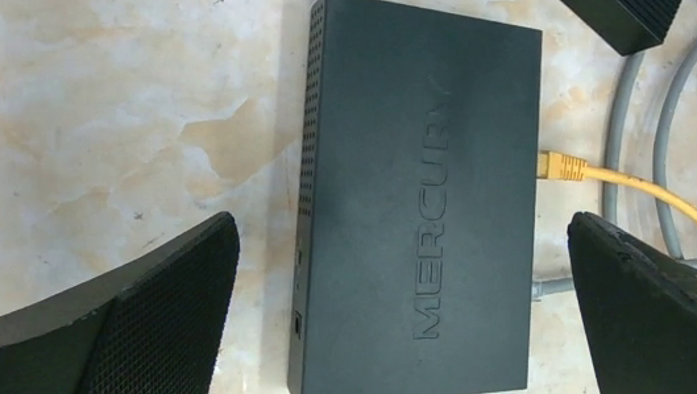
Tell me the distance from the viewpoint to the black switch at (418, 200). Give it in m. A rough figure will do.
0.23 m.
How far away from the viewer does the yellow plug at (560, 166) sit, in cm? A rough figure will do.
26 cm.
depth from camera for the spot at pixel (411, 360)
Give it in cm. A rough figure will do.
23 cm.
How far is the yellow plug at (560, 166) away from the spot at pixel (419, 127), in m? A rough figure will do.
0.08 m.
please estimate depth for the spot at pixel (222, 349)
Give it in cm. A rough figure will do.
23 cm.
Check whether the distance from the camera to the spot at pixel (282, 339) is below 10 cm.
Nope.
